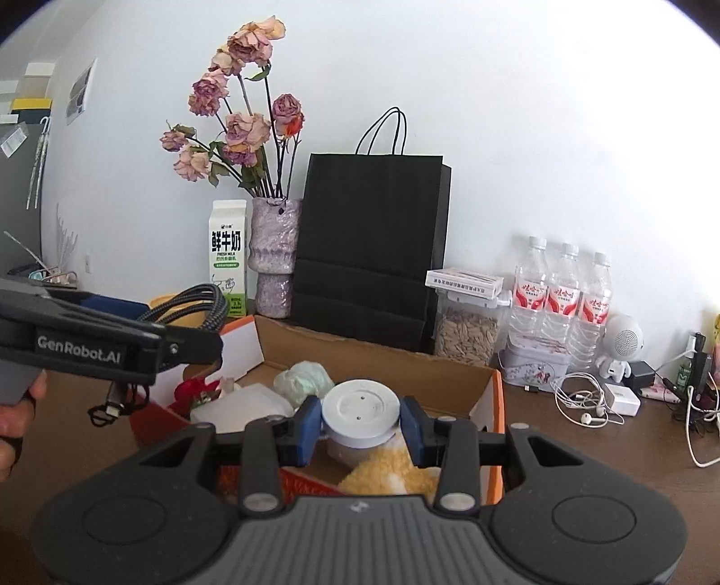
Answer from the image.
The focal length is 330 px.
Which sits closer to the camera, the yellow plush at <392, 468> or the open cardboard box at <405, 360>, in this frame?
=> Between the open cardboard box at <405, 360> and the yellow plush at <392, 468>, the nearer to the camera turns out to be the yellow plush.
Find the distance between the round white lid at <361, 407> and the camera. Roughly is fine.
=> Along the camera's viewing axis, the round white lid at <361, 407> is 14 cm out.
Range to the spot at <353, 62>? Roughly is fine.
=> Relative to the camera, the spot at <353, 62> sits at a depth of 55 cm.
For this image, determine the depth of the spot at <265, 249>. Roughly is fine.
=> From where the picture was taken, the spot at <265, 249> is about 60 cm away.
